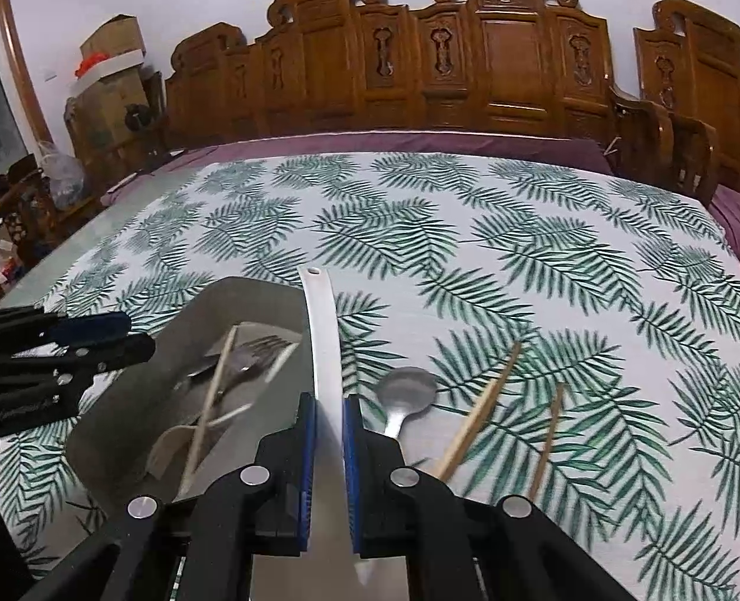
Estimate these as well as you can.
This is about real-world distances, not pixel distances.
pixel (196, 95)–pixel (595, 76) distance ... 178.7 cm.
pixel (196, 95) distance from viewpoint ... 150.4 cm.
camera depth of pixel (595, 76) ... 84.0 cm.
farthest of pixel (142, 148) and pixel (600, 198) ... Pixel (142, 148).
